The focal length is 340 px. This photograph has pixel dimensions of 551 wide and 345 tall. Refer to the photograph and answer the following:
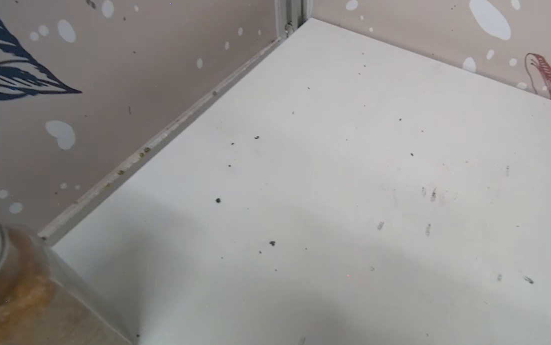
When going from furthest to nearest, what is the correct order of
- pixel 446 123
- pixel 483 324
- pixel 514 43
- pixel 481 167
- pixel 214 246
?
pixel 514 43
pixel 446 123
pixel 481 167
pixel 214 246
pixel 483 324

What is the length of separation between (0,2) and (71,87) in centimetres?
6.7

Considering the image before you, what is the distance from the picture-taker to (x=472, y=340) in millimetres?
199

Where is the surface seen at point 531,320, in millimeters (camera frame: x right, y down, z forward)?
(182, 98, 202)

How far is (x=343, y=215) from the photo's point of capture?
10.75 inches

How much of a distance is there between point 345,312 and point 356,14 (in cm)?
41.2

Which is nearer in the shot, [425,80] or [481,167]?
[481,167]

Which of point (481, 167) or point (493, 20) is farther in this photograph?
point (493, 20)

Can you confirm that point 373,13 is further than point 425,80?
Yes

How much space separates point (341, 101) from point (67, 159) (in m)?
0.26

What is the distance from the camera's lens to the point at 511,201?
0.879 feet

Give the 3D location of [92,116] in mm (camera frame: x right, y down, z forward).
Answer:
(-155, -44, 347)

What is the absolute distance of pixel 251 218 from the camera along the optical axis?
27.8cm

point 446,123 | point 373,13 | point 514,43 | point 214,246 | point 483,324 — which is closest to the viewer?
point 483,324

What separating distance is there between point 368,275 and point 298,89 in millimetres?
218

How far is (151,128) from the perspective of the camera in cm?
40.6

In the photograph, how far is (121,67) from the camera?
1.169 ft

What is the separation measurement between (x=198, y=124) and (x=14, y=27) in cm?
13.3

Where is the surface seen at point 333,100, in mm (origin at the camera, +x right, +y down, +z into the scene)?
(65, -73, 370)

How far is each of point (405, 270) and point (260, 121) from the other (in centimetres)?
19.5

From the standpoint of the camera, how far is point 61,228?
346 mm

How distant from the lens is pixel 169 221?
0.925 ft

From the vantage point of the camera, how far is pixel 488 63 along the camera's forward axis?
0.42 metres
